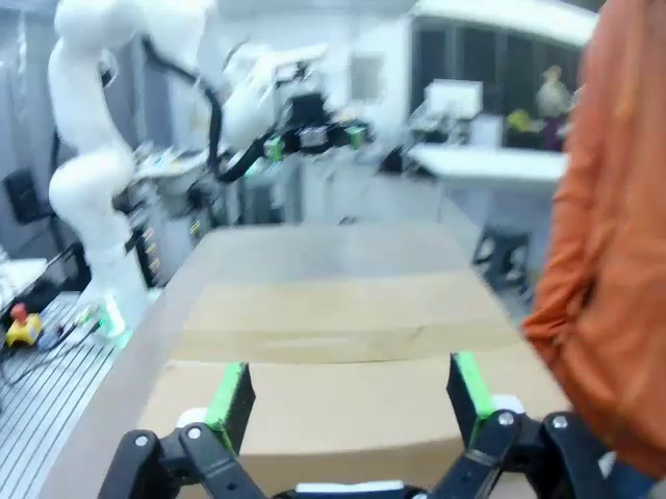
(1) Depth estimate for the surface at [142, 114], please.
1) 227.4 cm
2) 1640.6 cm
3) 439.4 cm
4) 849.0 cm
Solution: 3
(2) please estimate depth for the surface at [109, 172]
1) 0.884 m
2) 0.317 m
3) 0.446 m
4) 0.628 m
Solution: 4
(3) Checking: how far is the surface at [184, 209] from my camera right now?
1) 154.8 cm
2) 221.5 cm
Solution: 2
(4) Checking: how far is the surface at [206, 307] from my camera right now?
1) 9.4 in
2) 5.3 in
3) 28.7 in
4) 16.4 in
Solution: 4
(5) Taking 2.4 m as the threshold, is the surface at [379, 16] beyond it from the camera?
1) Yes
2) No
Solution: 1
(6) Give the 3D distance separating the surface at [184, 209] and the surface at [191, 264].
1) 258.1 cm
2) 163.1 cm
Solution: 2
